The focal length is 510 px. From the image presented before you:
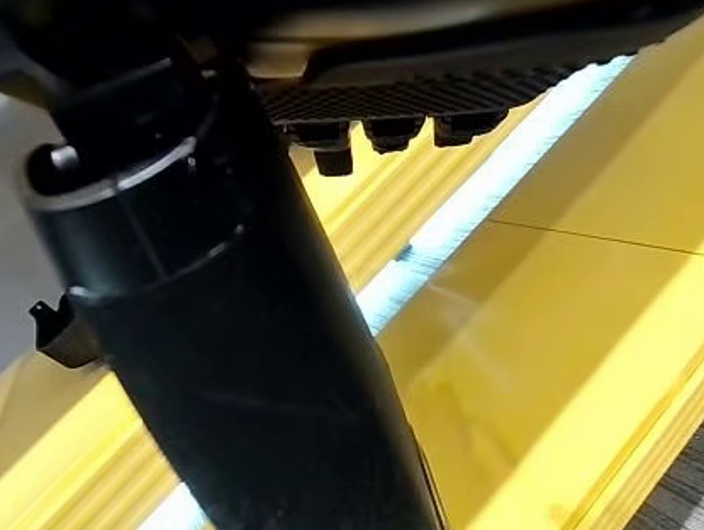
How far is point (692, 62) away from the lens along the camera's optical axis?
28.67 inches

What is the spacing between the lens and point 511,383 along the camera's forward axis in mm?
539

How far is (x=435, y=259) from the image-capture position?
31.36 inches

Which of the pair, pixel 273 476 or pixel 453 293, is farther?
pixel 453 293

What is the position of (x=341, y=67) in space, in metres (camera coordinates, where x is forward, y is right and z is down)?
(0.057, -0.001, -0.022)

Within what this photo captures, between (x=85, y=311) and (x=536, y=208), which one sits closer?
(x=85, y=311)

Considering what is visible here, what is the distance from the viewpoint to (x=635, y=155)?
2.191 ft

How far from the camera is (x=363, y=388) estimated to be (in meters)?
0.068

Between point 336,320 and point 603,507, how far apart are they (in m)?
0.426

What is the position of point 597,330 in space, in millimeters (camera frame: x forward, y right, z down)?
(516, 239, 63)

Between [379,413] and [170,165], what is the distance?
0.042m

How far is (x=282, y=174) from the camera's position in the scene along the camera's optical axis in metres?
0.061

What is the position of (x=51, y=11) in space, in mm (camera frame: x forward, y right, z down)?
(48, -29, -25)

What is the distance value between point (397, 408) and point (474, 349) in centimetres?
55.3

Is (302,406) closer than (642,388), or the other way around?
(302,406)

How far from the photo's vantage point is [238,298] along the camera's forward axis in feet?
0.189

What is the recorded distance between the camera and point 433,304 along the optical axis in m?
0.721

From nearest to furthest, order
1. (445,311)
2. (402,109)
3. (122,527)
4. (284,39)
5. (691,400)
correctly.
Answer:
(284,39) < (402,109) < (122,527) < (691,400) < (445,311)

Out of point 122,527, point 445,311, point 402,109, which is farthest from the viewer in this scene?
point 445,311

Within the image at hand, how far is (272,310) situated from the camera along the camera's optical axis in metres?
0.060

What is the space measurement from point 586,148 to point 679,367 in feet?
1.330

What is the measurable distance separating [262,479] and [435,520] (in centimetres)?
3.2
